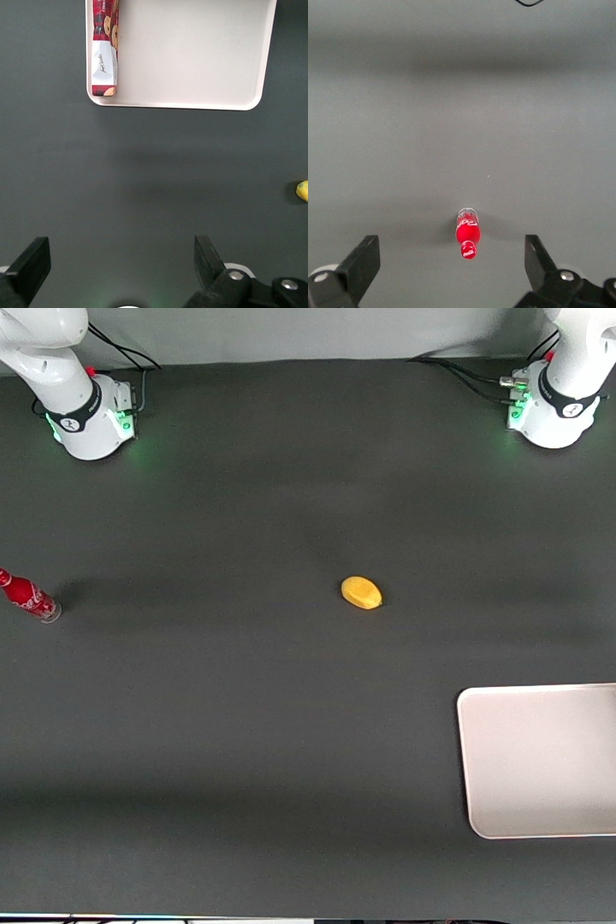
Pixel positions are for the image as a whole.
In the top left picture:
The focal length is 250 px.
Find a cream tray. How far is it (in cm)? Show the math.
Pixel: (188, 57)
Opposite edges: (86, 55), (268, 55)
Size in the image = 268 − 86 = 182 px
True size ≈ 37.7 cm
Distance = focal length × true size ÷ size in the image = 250 × 37.7 ÷ 182 = 51.8 cm
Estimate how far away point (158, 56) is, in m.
0.505
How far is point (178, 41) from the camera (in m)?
0.500
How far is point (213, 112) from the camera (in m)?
0.546
